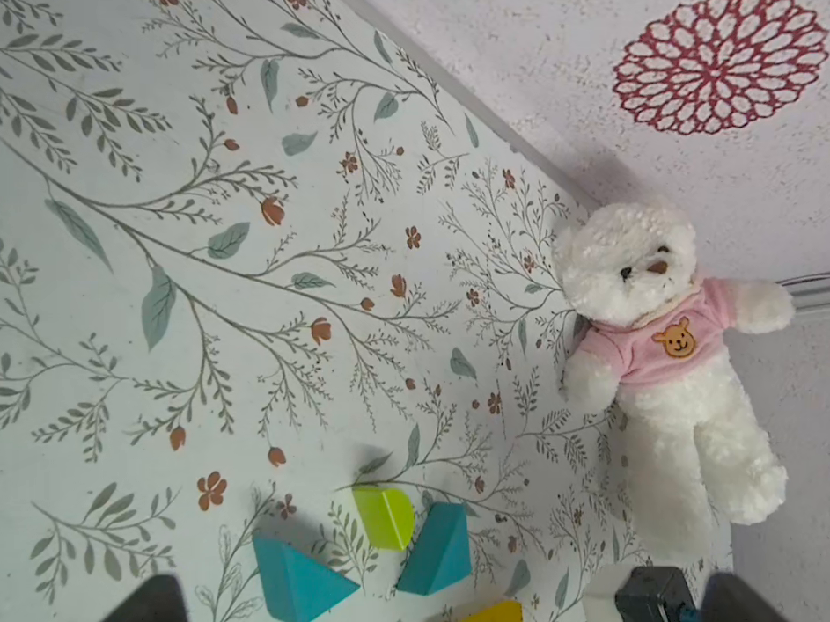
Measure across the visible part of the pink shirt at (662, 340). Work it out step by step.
Real span: about 13.3 cm
Edge pixels: (607, 363), (735, 311)
Span in the image = sqrt((735 - 607)^2 + (363 - 311)^2) = 138 px
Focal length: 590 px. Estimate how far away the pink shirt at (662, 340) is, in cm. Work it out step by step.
Distance from the camera = focal length * real span / span in the image = 590 * 13.3 / 138 = 56.9 cm
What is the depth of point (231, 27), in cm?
36.8
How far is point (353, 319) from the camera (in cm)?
38.9
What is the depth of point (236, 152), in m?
0.35
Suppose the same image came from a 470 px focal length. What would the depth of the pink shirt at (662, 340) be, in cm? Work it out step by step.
Distance from the camera = focal length * real span / span in the image = 470 * 13.3 / 138 = 45.3 cm
